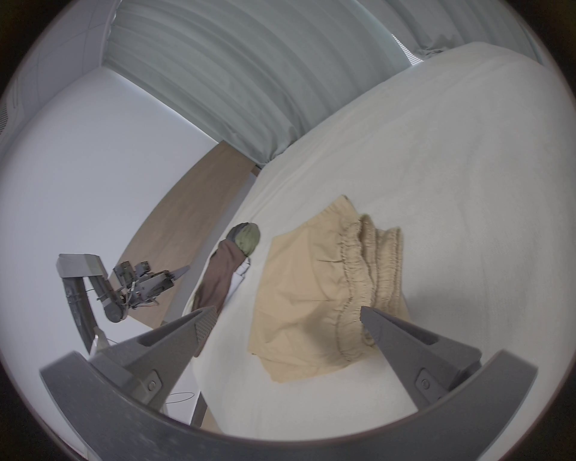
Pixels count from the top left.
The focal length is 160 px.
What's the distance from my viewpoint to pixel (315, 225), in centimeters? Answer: 28.2 cm
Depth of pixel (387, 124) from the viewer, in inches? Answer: 12.9 in
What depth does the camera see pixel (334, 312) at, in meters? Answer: 0.168 m
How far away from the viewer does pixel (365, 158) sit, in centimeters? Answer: 32.4 cm
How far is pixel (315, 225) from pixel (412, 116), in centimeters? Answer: 38.2 cm
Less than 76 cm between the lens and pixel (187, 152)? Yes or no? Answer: no
